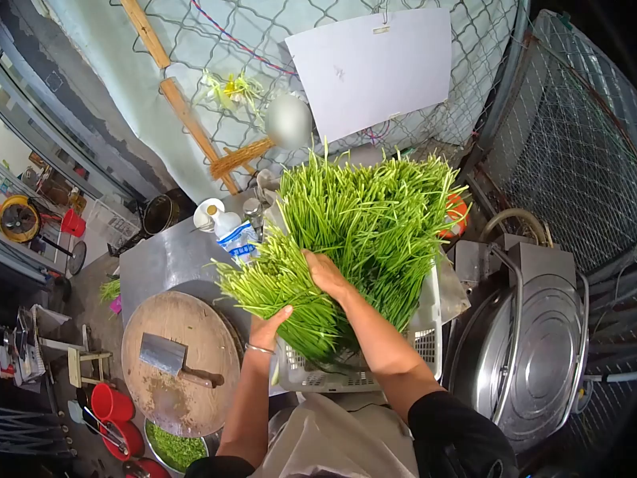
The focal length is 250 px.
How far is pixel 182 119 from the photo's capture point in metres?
0.598

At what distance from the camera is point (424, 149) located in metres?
1.266

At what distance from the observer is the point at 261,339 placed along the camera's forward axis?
43.8cm

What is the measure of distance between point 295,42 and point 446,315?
860 millimetres

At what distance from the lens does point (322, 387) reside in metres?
0.448

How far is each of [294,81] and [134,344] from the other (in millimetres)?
1003

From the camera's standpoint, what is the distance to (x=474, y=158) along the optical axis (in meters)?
1.284

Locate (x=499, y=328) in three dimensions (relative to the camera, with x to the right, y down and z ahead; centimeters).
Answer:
(50.0, 24.0, 50.2)

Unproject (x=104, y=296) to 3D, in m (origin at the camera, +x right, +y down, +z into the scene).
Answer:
(-1.507, 0.434, 1.226)

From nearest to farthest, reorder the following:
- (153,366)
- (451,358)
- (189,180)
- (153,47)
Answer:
1. (153,47)
2. (153,366)
3. (451,358)
4. (189,180)

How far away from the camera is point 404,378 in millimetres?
341

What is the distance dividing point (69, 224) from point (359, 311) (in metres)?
2.738

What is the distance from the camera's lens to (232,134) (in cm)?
76.0

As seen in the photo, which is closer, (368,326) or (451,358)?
(368,326)

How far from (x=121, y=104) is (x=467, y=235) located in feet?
6.130

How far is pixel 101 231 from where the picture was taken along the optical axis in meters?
1.373

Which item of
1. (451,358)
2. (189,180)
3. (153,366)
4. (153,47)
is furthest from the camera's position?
(189,180)

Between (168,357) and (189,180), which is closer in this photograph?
(168,357)

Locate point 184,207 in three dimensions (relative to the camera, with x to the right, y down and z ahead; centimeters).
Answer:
(-105.9, -24.8, 173.6)

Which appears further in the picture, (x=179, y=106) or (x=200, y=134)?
(x=200, y=134)

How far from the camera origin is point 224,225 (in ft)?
2.080

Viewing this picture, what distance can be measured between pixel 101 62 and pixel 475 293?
1.323m

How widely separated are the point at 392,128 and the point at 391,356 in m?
0.924
